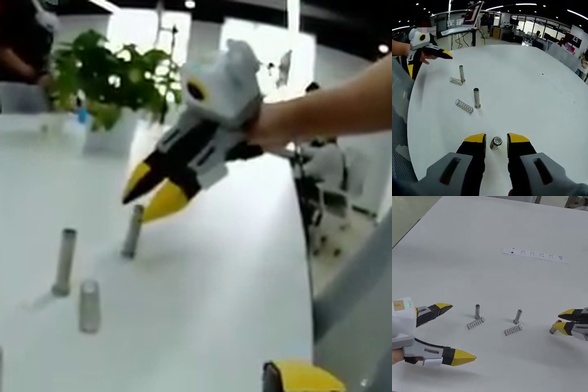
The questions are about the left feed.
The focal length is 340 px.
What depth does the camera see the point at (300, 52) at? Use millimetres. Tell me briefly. Depth: 4568 mm.
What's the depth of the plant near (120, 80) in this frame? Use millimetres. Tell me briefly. The plant near (120, 80) sits about 835 mm away.
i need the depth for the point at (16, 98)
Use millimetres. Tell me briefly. Maybe 1285 mm.
